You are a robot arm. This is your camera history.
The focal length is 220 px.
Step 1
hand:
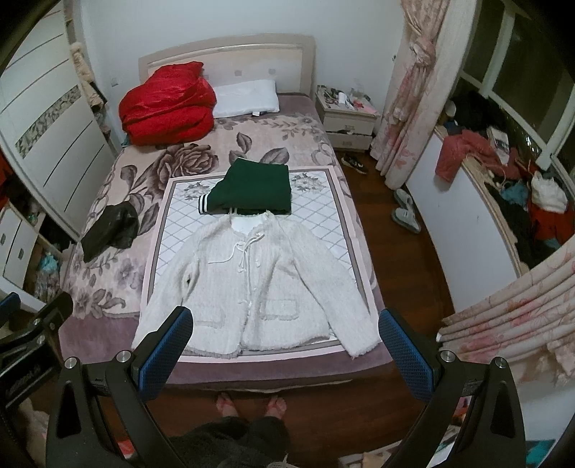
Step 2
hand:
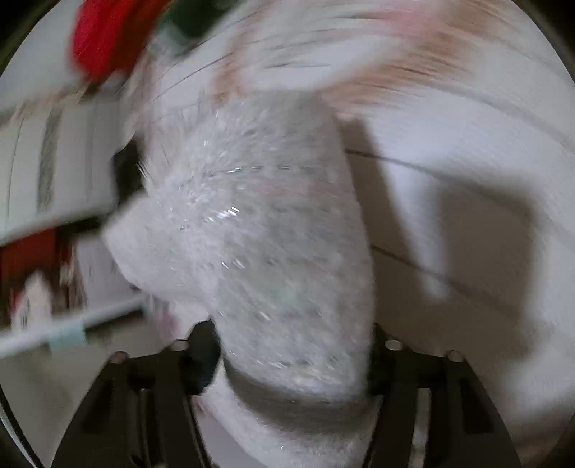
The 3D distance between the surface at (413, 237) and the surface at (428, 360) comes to six centimetres.
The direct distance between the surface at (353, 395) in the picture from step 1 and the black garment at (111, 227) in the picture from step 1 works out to one hundred forty centimetres.
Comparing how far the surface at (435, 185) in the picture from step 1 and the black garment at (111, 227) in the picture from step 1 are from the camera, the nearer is the black garment at (111, 227) in the picture from step 1.
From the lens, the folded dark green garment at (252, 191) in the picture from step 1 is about eighty-six centimetres away.
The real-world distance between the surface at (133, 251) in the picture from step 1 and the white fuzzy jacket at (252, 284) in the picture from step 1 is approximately fifty-four centimetres.
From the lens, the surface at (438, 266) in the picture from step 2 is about nine centimetres away.
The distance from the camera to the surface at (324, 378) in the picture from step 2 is seven centimetres.
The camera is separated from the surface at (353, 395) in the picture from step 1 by eighty-nine centimetres.
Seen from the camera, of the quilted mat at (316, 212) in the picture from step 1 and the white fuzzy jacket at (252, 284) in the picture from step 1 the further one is the quilted mat.
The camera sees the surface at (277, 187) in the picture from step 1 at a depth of eighty-eight centimetres.
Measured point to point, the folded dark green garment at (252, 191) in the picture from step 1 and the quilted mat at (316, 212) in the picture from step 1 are twenty-eight centimetres apart.
